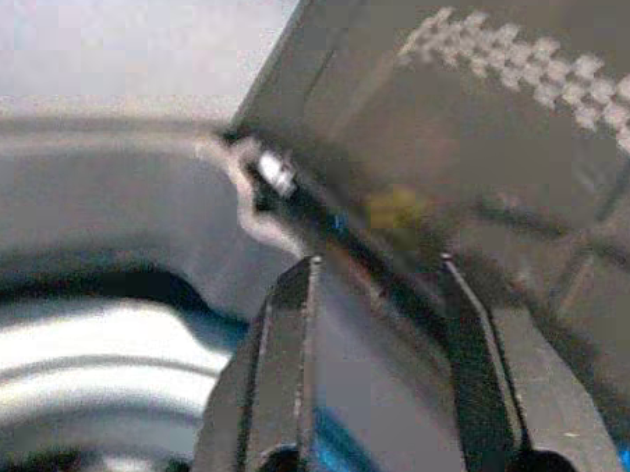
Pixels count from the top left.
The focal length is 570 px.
Looking at the point at <318, 205> and the point at <531, 327>, what sits nearer the lens is the point at <531, 327>.
The point at <318, 205> and the point at <531, 327> are 27.4 cm apart.
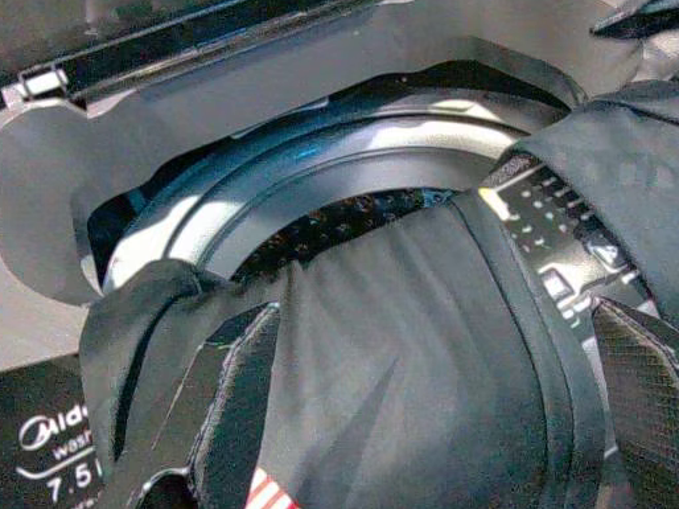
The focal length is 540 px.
Looking at the point at <501, 122> and the point at <291, 313>, what sits nearer the lens is the point at <291, 313>.
The point at <614, 87> and the point at <501, 122> are 15.6 cm apart.
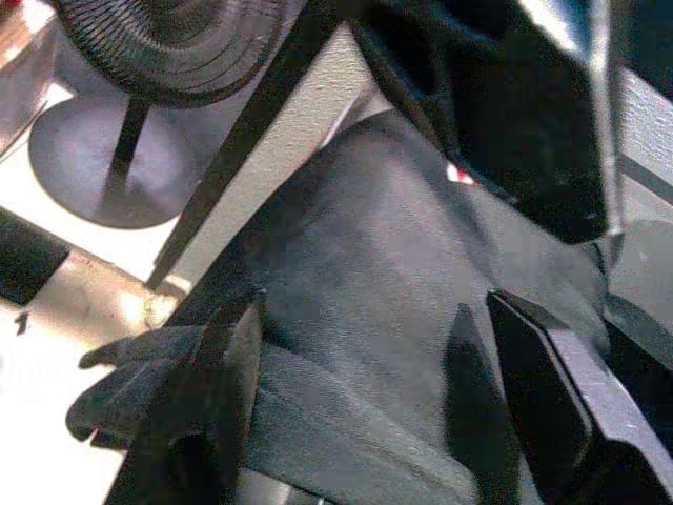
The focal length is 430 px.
Looking at the point at <471, 132> and the point at <230, 312>, what sits nearer the lens is the point at <471, 132>.
The point at <57, 72> and the point at <660, 490> are 99.3 cm apart.
